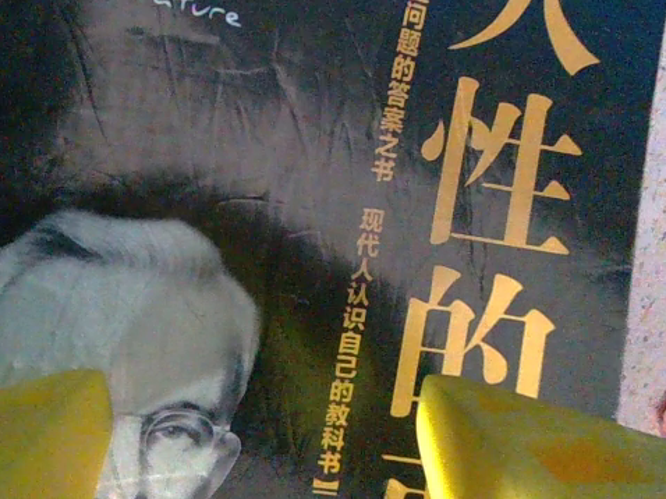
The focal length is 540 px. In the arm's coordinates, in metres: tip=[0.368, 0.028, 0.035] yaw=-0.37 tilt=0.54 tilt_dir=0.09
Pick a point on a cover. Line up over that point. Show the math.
Cover: at (109, 202)
Where the gripper would land: (239, 377)
Gap right in the image ~ -0.021 m
Gap up in the image ~ 0.035 m
Image right, in the arm's axes = (cos(yaw), sin(yaw)) = (cos(-0.37), sin(-0.37)) = (0.932, -0.362)
Image up, in the arm's axes = (-sin(yaw), cos(yaw)) = (0.362, 0.932)
Move = gap right * image right + gap up * image up = -0.021 * (0.932, -0.362) + 0.035 * (0.362, 0.932) = (-0.007, 0.040) m
New position = tip + move = (0.368, 0.028) + (-0.007, 0.040) = (0.361, 0.068) m
Distance to move = sqrt((-0.007)**2 + 0.040**2) = 0.041 m
Already lined up (within 0.02 m)? 0.041 >= 0.02, so no
